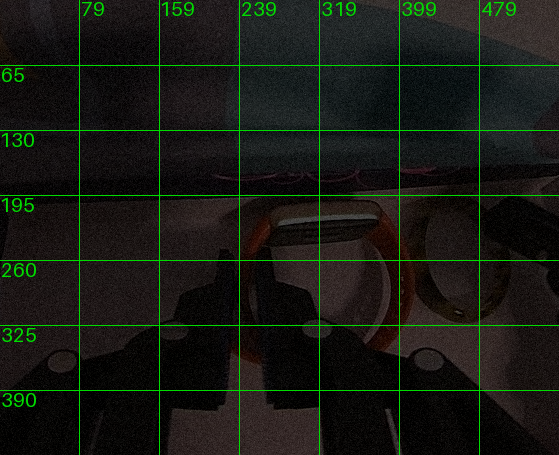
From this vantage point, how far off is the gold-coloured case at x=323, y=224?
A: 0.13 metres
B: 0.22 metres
A
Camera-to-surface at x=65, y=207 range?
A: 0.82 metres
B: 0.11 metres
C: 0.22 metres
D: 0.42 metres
B
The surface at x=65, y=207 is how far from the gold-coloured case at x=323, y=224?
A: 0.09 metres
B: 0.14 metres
A
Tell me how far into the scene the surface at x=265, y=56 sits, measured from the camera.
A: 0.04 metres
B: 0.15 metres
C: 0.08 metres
B
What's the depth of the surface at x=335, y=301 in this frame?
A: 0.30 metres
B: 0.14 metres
B
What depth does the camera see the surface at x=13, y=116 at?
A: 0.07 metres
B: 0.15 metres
B
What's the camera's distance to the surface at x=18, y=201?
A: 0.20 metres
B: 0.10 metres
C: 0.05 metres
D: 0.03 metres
B
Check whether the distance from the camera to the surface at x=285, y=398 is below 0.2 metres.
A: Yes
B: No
A
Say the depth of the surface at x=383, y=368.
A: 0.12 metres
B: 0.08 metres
B
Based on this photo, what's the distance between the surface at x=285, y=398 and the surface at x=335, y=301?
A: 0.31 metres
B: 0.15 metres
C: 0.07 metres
C
